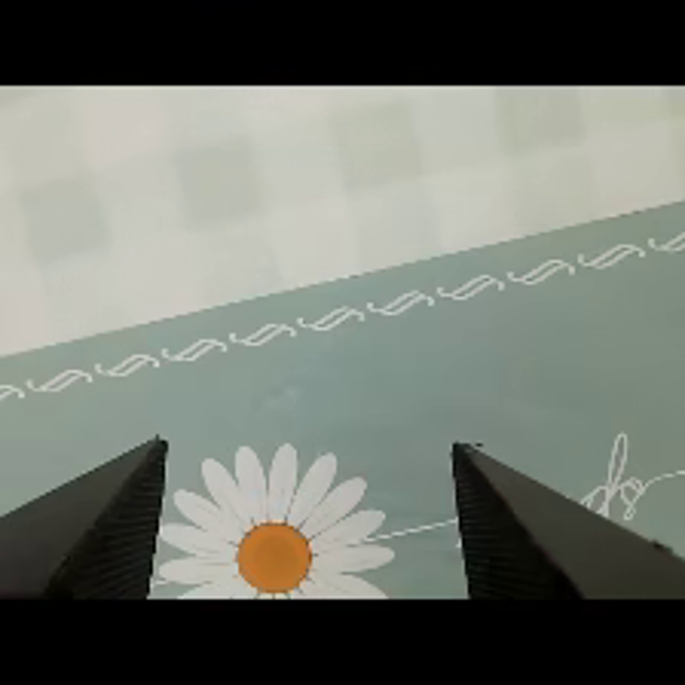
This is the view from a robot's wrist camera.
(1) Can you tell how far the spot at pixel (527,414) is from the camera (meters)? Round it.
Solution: Approximately 0.37 metres.
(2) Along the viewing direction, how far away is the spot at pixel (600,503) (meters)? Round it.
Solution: Approximately 0.37 metres.
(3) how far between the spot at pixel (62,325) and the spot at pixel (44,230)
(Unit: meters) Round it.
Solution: Approximately 0.05 metres.
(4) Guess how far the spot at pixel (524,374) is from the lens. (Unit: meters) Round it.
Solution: Approximately 0.37 metres.
